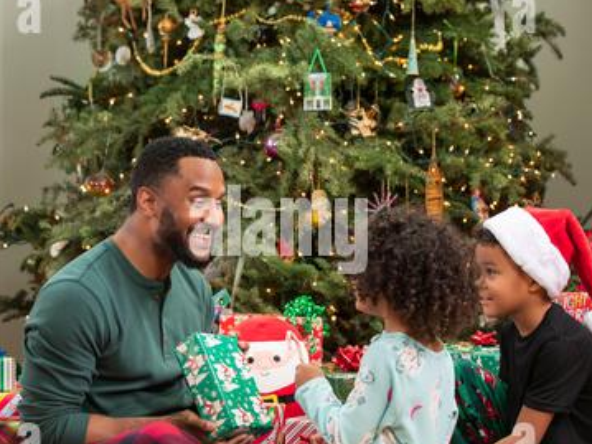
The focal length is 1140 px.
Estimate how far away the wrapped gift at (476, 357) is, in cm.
301.6
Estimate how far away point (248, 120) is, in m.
4.668
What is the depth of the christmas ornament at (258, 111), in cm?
466.6
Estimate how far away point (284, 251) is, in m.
4.438
